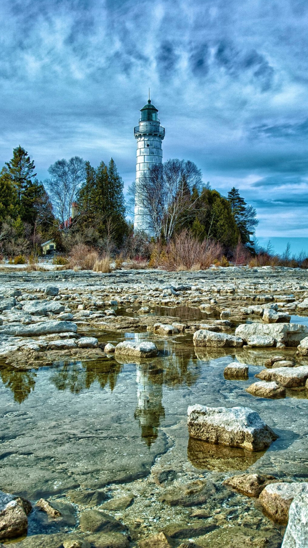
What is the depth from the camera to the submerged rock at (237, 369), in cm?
254.9
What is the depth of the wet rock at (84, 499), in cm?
126.4
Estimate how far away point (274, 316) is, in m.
4.418
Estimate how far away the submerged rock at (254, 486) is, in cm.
129.8
